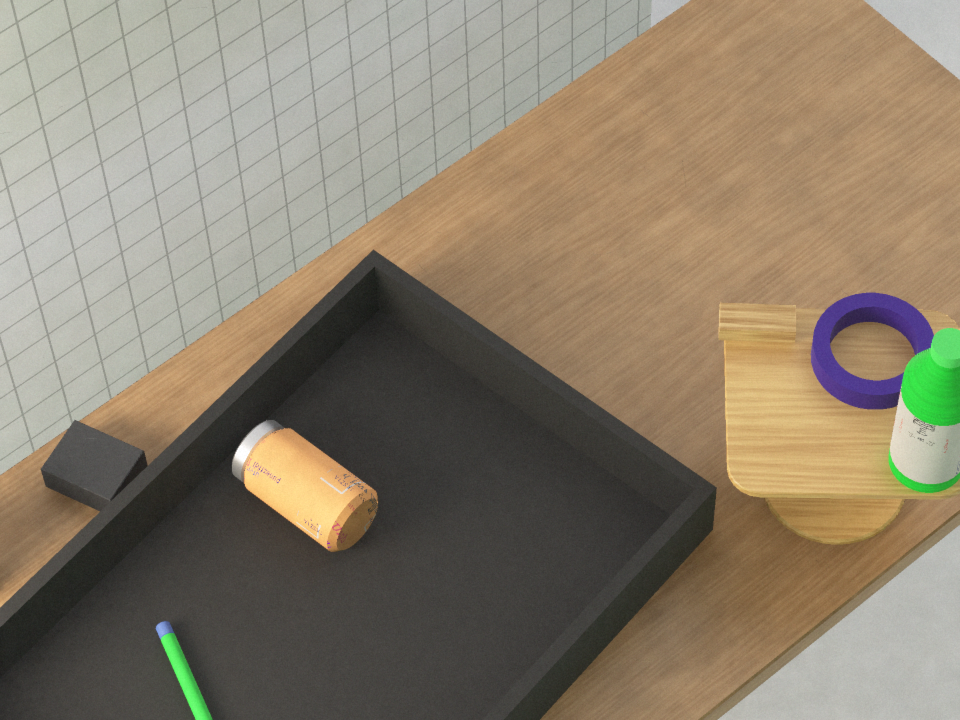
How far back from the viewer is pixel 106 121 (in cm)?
271.1

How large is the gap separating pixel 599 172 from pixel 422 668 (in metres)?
0.560

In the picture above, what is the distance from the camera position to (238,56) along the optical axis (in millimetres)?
2787

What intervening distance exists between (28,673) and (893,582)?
136.7 centimetres

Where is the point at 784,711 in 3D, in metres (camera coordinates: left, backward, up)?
(-0.365, -3.421, -0.422)

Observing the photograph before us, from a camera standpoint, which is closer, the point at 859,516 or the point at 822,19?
the point at 859,516

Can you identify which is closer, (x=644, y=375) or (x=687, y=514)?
(x=687, y=514)

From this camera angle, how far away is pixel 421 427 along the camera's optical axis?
261.3 cm

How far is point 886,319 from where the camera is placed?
2.491 meters

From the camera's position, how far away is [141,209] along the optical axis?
2850 millimetres

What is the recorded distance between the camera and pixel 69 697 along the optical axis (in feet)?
8.112

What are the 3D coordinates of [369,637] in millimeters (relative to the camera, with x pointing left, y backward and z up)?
(97, -2497, -243)

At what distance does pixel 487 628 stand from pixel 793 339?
36.8 centimetres

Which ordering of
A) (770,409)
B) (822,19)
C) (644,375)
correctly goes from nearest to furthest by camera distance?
(770,409)
(644,375)
(822,19)

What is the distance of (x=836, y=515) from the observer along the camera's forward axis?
254.7 cm

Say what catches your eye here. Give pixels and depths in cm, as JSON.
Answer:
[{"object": "bottle", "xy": [929, 418], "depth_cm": 230.9}, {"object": "block", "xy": [757, 322], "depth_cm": 248.0}]

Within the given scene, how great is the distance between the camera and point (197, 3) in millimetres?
2684

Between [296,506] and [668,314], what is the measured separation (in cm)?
41.5
